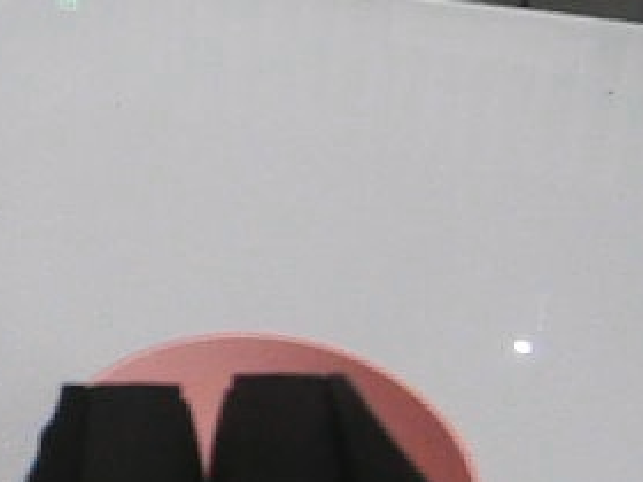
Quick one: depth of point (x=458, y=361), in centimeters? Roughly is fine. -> 51
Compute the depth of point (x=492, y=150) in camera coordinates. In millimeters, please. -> 674
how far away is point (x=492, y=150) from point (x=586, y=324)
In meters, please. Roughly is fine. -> 0.16
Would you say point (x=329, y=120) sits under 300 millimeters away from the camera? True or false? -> False
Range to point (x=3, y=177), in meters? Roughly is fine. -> 0.60
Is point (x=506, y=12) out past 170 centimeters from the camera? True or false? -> False
